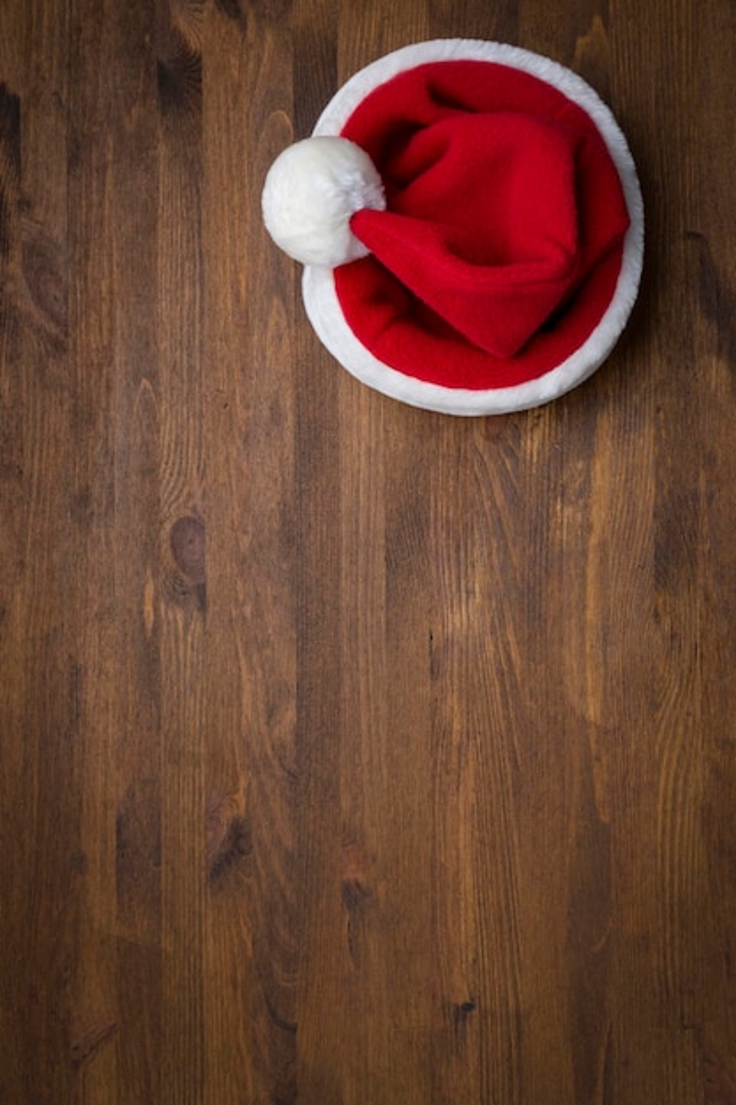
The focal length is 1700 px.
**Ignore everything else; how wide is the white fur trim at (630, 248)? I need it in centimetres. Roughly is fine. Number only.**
25

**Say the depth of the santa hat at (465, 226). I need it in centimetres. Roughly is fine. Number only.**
112

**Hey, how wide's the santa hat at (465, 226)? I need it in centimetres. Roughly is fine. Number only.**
25

